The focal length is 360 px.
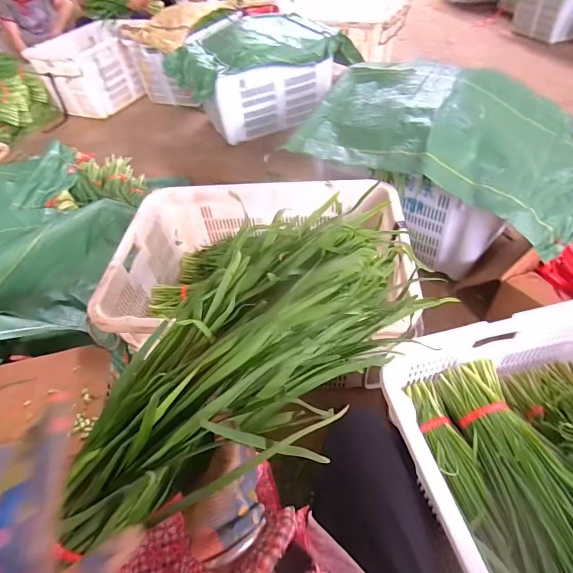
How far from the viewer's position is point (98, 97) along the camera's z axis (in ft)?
6.841

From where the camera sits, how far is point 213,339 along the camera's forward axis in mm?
327

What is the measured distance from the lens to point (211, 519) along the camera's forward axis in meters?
0.297

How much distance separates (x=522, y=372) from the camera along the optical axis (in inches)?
28.82

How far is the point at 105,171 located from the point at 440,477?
5.097 feet

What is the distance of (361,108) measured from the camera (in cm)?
107.5

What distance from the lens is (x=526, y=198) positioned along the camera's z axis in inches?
33.39

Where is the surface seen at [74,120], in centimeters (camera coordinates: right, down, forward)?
(-129.6, -101.2, 220.8)

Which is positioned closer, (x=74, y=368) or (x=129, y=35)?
(x=74, y=368)

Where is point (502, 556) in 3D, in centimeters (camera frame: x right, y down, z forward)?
(28.6, 35.9, 47.9)

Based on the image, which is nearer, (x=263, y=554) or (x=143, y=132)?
(x=263, y=554)

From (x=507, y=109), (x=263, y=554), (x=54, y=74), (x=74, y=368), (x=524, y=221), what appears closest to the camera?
(x=263, y=554)

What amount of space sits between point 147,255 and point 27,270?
29.3 centimetres

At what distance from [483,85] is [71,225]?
121.2 cm

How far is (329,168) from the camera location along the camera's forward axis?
3.937 feet

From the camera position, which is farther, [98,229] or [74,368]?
[98,229]

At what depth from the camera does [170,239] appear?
3.516 feet

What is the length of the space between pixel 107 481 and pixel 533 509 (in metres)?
0.543

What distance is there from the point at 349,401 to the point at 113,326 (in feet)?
1.816

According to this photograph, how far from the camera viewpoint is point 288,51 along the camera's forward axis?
160.7 centimetres

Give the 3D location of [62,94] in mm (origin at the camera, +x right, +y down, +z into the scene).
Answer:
(-1278, -1099, 2063)

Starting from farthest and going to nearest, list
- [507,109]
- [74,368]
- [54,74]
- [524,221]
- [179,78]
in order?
1. [54,74]
2. [179,78]
3. [507,109]
4. [524,221]
5. [74,368]

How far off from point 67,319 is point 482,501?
3.172 ft
